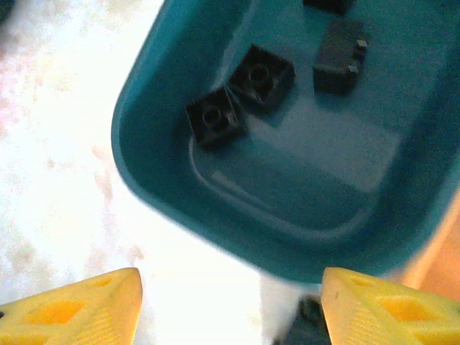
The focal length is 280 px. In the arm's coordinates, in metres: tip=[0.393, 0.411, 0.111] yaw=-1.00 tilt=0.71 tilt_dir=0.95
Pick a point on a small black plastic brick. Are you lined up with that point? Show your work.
Small black plastic brick: at (262, 78)
Going straight down, the gripper lands at: (251, 271)
Error right in the picture ≈ 0.000 m
Error up in the picture ≈ 0.114 m
Picture right, in the arm's axes = (cos(yaw), sin(yaw)) = (cos(-1.00), sin(-1.00)) = (0.540, -0.841)
Picture up, in the arm's axes = (-sin(yaw), cos(yaw)) = (0.841, 0.540)
Move = error right × picture right + error up × picture up = 0.000 × (0.540, -0.841) + 0.114 × (0.841, 0.540) = (0.096, 0.062) m
Target = tip + move = (0.393, 0.411) + (0.096, 0.062) = (0.489, 0.473) m
Length of the move = √(0.096² + 0.062²) = 0.114 m
Lined up (within 0.02 m)? 0.114 ≥ 0.02, so no
